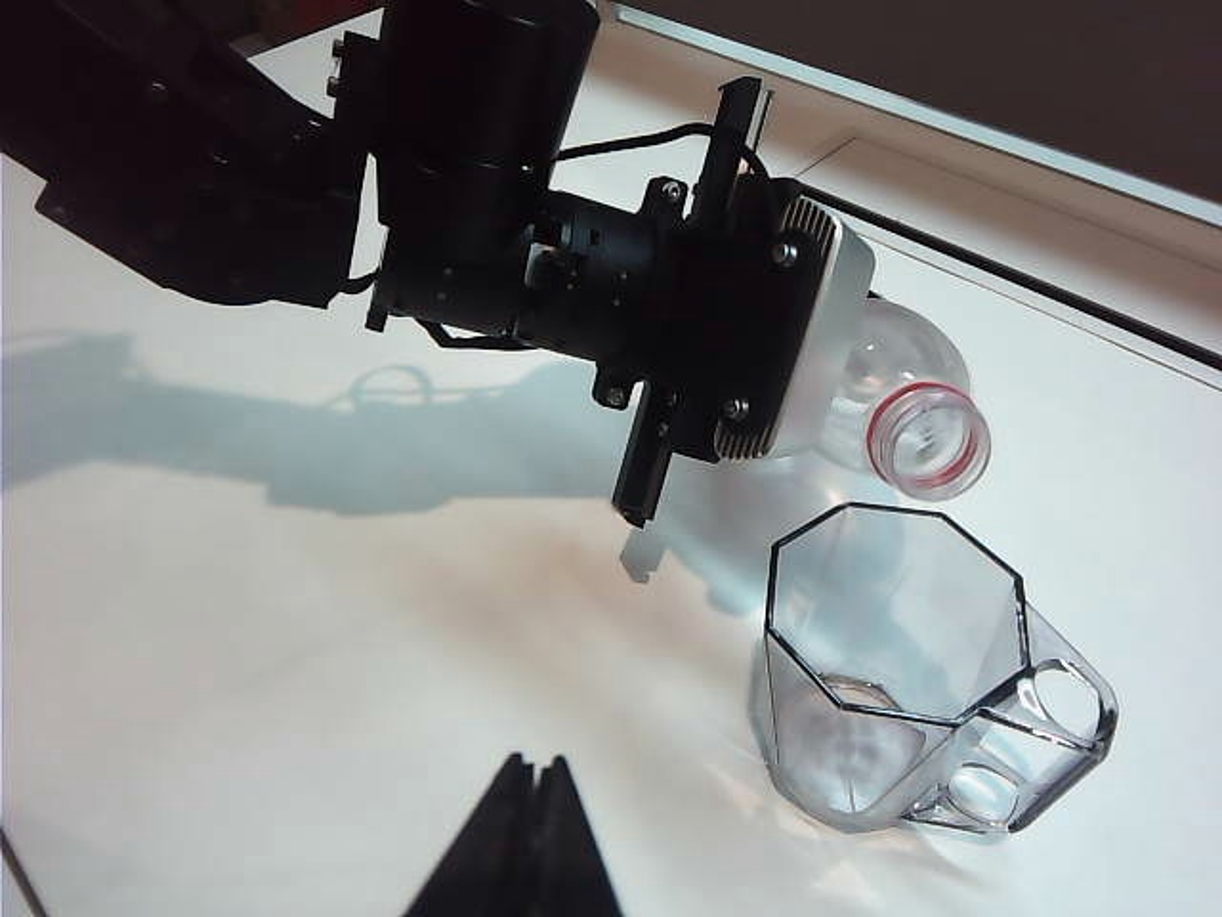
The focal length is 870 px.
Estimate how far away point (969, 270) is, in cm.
54.8
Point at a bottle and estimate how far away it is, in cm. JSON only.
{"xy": [905, 425], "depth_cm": 25.9}
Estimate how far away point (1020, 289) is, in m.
0.533
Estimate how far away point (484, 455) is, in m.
0.456
